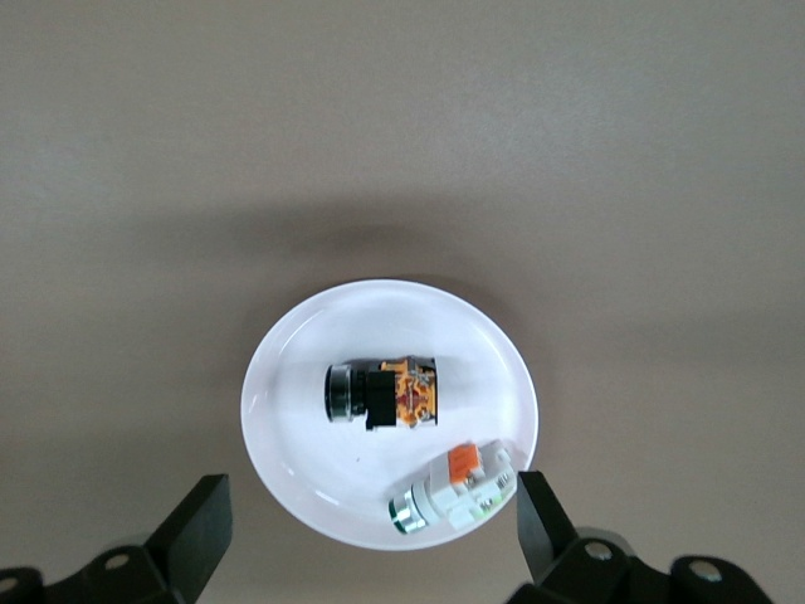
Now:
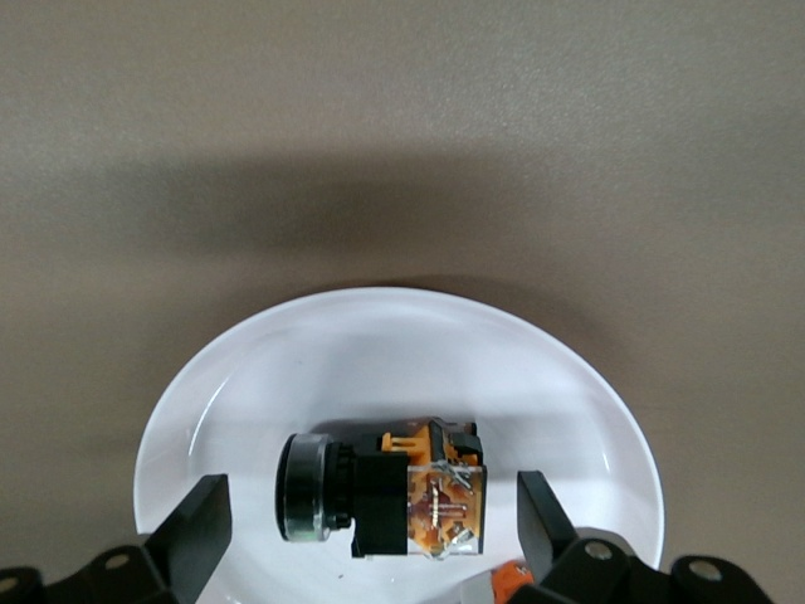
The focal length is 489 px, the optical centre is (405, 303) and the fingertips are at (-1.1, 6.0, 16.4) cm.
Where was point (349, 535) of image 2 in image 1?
[364, 417]
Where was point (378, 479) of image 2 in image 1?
[380, 383]
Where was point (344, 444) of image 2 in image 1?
[359, 370]
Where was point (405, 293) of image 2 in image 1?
[394, 283]
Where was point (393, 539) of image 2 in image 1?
[388, 417]
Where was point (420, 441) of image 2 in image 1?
[402, 364]
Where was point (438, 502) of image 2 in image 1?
[412, 396]
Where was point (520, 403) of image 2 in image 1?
[460, 347]
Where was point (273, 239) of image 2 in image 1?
[317, 254]
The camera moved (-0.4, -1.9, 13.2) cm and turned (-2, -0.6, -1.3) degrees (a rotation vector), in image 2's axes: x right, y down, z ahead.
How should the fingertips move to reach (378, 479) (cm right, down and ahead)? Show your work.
Same point in image 1: (380, 383)
Lens distortion: small
Corrected for the turn = (380, 383) rotated by (2, 0.6, 1.3) degrees = (384, 365)
Parallax in y = 365 - 479 = -114 px
Pixels from centre = 365 - 303 = 62 px
Depth = (focal length * move down - pixels from centre * move ahead) / parallax = (489 * (-1.9) - 62 * 13.2) / (-114) = (-929.1 - 818.4) / (-114) = -1747.5 / (-114) = 15.3 cm
Right of the camera = (x - centre x) * depth / focal length = (378 - 405) * 15.3 / 489 = -0.8 cm
Down from the camera = (y - centre y) * depth / focal length = (479 - 303) * 15.3 / 489 = 5.5 cm
From the fingertips = (right, down, depth) - fingertips = (-0.8, 5.5, 15.3) - (-1.1, 6.0, 16.4) = (0.3, -0.5, -1.1) cm
Between the fingers? yes
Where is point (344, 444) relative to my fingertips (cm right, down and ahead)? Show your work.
Same point in image 1: (359, 370)
Lens distortion: small
Corrected for the turn = (359, 370) rotated by (2, 0.6, 1.3) degrees = (363, 352)
Parallax in y = 352 - 444 = -92 px
Pixels from centre = 352 - 303 = 49 px
Depth = (focal length * move down - pixels from centre * move ahead) / parallax = (489 * (-1.9) - 49 * 13.2) / (-92) = (-929.1 - 646.8) / (-92) = -1575.9 / (-92) = 17.1 cm
Right of the camera = (x - centre x) * depth / focal length = (344 - 405) * 17.1 / 489 = -2.1 cm
Down from the camera = (y - centre y) * depth / focal length = (444 - 303) * 17.1 / 489 = 4.9 cm
From the fingertips = (right, down, depth) - fingertips = (-2.1, 4.9, 17.1) - (-1.1, 6.0, 16.4) = (-1.0, -1.1, 0.7) cm
Between the fingers? maybe
